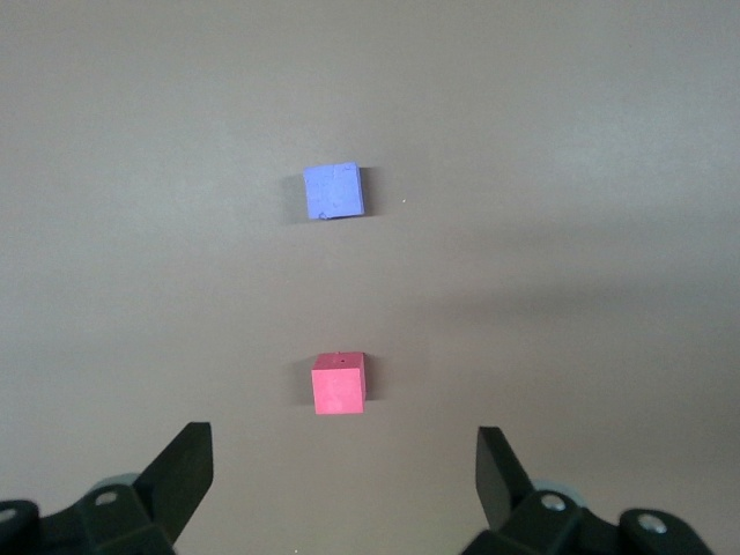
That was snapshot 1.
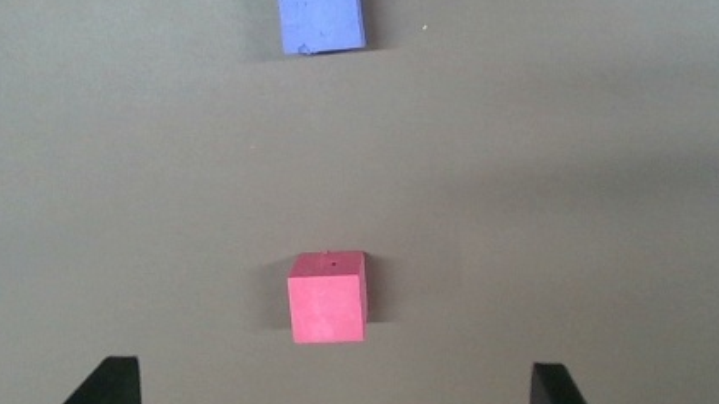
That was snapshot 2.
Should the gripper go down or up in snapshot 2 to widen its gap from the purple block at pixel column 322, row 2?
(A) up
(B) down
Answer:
B
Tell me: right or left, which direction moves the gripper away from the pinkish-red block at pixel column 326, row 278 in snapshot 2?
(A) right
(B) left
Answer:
A
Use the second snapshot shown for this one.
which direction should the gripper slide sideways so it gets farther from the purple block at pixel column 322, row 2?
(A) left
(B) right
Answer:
B
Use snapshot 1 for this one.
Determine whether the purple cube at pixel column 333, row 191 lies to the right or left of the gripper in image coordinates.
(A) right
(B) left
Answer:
B
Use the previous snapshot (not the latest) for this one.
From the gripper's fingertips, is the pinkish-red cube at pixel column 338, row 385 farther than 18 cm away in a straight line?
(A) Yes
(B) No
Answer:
A
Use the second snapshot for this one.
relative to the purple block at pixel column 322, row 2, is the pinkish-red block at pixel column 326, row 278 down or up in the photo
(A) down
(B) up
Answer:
A
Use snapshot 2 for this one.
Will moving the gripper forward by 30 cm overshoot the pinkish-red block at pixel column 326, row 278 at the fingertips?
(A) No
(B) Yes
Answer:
A
